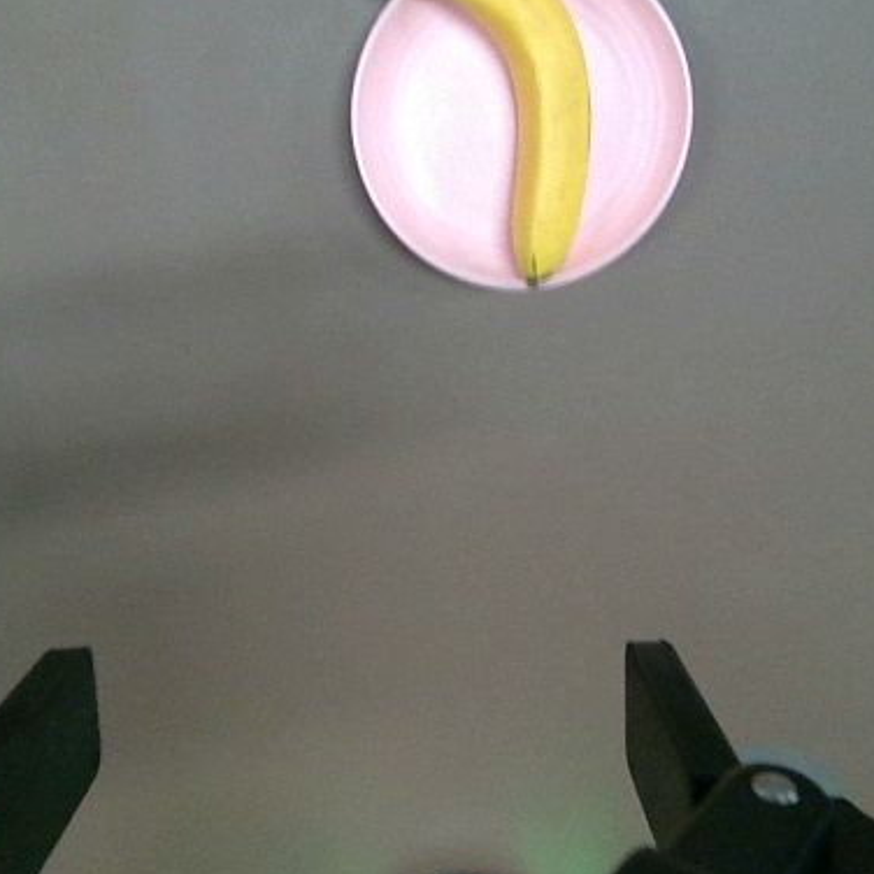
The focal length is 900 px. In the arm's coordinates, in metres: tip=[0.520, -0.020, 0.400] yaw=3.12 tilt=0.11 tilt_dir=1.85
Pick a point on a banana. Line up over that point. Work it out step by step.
Banana: at (545, 96)
Where the gripper would land: (375, 283)
Offset right in the picture: about 0.095 m
Offset up in the picture: about 0.110 m
Picture right, in the arm's axes = (cos(yaw), sin(yaw)) = (cos(3.12), sin(3.12)) = (-1.000, 0.022)
Picture up, in the arm's axes = (-sin(yaw), cos(yaw)) = (-0.022, -1.000)
Move = offset right * picture right + offset up * picture up = 0.095 * (-1.000, 0.022) + 0.110 * (-0.022, -1.000) = (-0.097, -0.108) m
Goal = tip + move = (0.520, -0.020) + (-0.097, -0.108) = (0.423, -0.128) m
Distance to move = sqrt((-0.097)^2 + (-0.108)^2) = 0.145 m
Lined up to begin with (within 0.02 m)? 0.145 >= 0.02, so no
